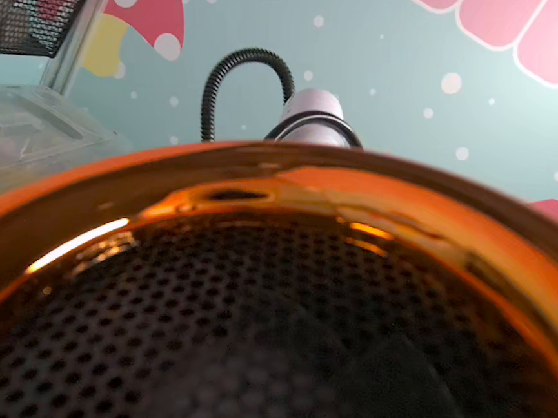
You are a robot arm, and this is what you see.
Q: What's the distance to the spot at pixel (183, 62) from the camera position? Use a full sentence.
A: The camera is separated from the spot at pixel (183, 62) by 28.4 in.
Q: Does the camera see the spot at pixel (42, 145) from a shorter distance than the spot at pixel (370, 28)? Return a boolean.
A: True
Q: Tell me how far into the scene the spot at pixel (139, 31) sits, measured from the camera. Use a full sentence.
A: The spot at pixel (139, 31) has a depth from the camera of 28.0 in.
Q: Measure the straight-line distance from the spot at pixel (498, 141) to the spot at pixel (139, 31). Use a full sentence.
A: The straight-line distance between the spot at pixel (498, 141) and the spot at pixel (139, 31) is 24.2 in.
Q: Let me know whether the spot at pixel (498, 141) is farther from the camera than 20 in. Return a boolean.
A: True
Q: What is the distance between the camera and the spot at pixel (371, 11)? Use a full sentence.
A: From the viewpoint of this photo, the spot at pixel (371, 11) is 26.9 in away.
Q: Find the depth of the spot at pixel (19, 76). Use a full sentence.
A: The distance from the camera to the spot at pixel (19, 76) comes out to 25.8 in.
